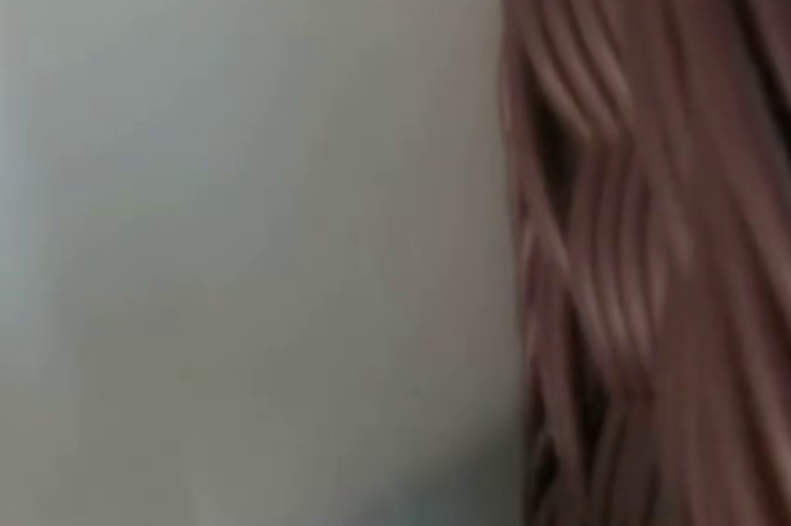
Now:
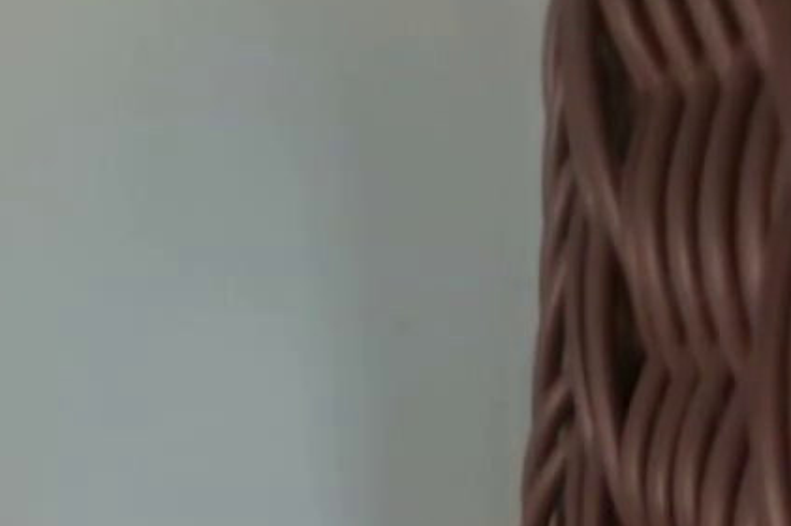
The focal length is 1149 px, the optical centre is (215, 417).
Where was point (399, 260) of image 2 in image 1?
out of view
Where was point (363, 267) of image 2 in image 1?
out of view
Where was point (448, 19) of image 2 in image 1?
out of view
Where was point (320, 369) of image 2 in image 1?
out of view
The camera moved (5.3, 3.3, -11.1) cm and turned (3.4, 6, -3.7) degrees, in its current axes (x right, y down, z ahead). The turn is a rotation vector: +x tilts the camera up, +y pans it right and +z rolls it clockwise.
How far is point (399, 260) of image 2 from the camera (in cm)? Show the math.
In image 1: out of view, so can't triangulate
Depth by eye ≈ 28.4 cm
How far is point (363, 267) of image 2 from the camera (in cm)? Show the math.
In image 1: out of view, so can't triangulate
Depth by eye ≈ 28.0 cm
